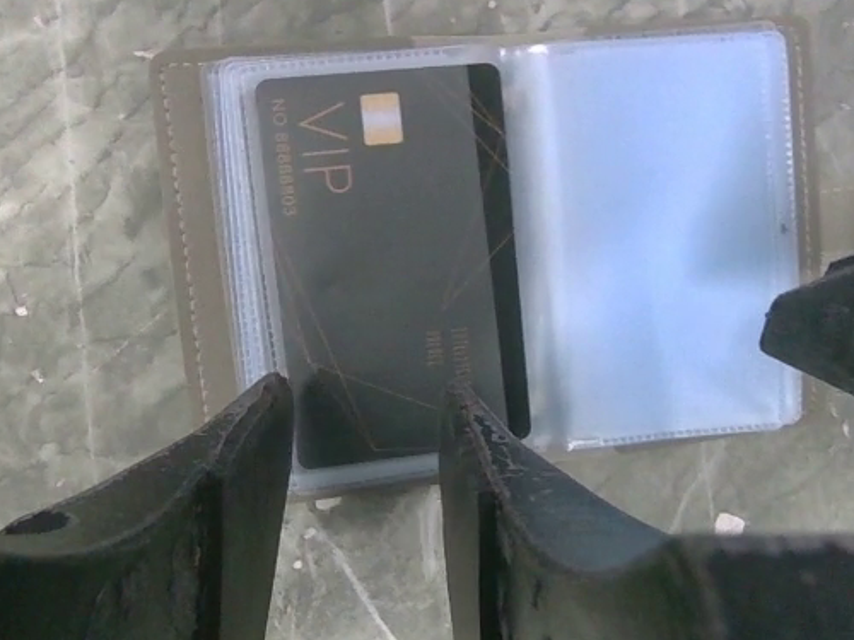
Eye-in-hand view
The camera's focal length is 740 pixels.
(1) Determine the axial distance between the fingertips and the black card at (390, 268). Measure in millimetres. Tell me briefly.
Solution: 29 millimeters along the approach axis.
(2) Moving forward 93 millimeters along where it's aimed, does the hand stay short of the card holder at (661, 234)?
Solution: No.
(3) The card holder at (661, 234) on the left side of the tool?
Solution: No.
(4) Lateral shift needed to align the end effector with the black card at (390, 268)? Measure in millimetres. Tell me briefly.
Solution: 5 millimeters to the right.
